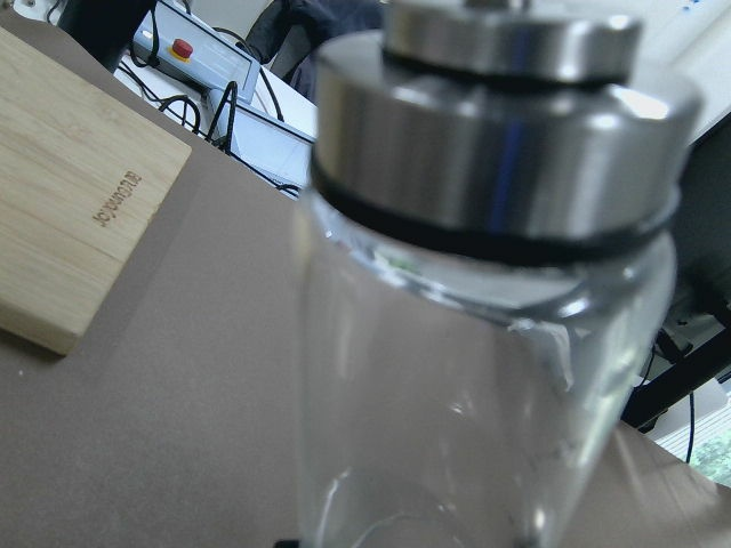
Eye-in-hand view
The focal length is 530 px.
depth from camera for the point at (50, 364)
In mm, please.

about 253 millimetres

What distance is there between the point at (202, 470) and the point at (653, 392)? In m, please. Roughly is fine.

about 0.68 metres

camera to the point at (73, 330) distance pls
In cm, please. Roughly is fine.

about 26 centimetres

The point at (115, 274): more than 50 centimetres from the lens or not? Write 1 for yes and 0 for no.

0

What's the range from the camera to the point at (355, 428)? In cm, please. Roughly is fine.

about 28 centimetres

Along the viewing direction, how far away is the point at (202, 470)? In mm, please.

about 267 millimetres

